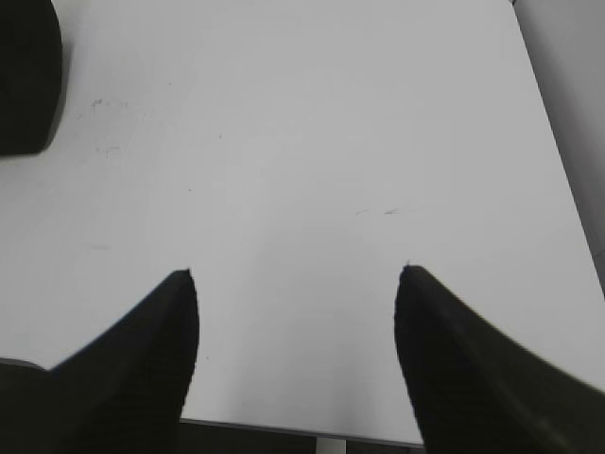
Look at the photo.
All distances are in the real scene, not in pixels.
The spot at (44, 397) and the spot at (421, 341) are 72 mm apart.
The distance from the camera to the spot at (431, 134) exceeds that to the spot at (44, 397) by 336 mm.
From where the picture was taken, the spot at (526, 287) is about 330 mm away.
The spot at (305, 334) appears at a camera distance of 318 mm.
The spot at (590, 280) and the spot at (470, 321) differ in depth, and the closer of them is the spot at (470, 321).
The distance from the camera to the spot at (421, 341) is 102 mm.
